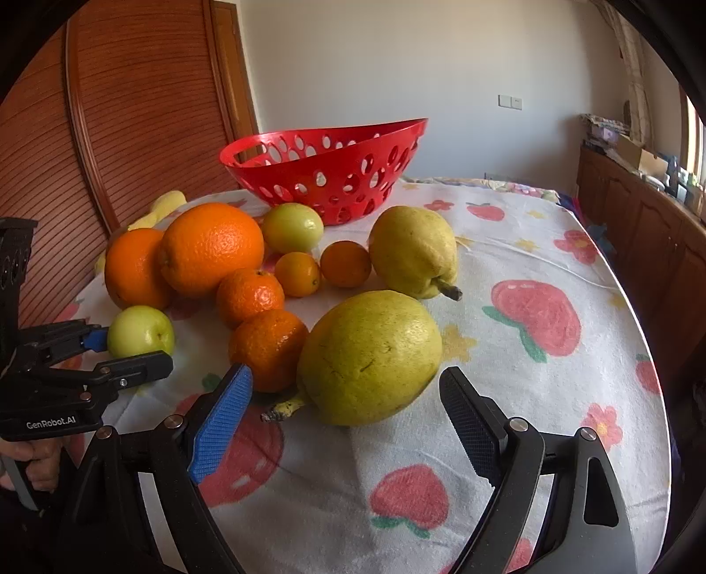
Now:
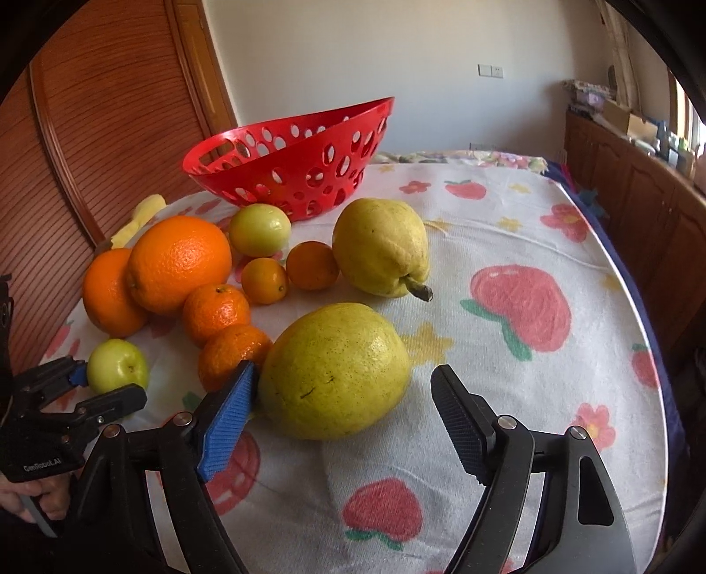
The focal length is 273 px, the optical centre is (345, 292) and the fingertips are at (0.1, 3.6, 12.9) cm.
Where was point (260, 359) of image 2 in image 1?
[297, 346]
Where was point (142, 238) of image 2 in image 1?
[177, 219]
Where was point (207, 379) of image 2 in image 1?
[237, 359]
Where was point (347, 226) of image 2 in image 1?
[385, 228]
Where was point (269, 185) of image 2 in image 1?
[307, 185]
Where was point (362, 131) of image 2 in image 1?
[398, 146]
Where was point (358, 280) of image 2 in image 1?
[392, 278]
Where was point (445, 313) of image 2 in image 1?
[469, 317]
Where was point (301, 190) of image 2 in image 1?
[336, 195]
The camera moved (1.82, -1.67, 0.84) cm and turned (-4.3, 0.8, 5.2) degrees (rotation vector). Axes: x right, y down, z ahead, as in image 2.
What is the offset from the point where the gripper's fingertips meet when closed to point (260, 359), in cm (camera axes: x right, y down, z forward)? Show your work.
Same point in image 1: (297, 346)
Lens distortion: too large to triangulate
Depth ≈ 12.4 cm
Right of the camera ≈ -4.1 cm
Down from the camera ≈ 3.2 cm
Offset = (right, down, depth) - fingertips = (-4.1, 3.2, 12.4) - (0.1, 3.6, 12.9) = (-4.2, -0.4, -0.5) cm
Would closing now pinch that exact spot? maybe
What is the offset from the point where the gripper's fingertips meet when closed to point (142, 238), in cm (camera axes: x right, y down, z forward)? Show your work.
Same point in image 1: (177, 219)
Lens distortion: too large to triangulate
Depth ≈ 15.3 cm
Right of the camera ≈ -14.6 cm
Down from the camera ≈ -3.9 cm
Offset = (right, down, depth) - fingertips = (-14.6, -3.9, 15.3) - (0.1, 3.6, 12.9) = (-14.7, -7.5, 2.4) cm
Would closing now pinch that exact spot? no
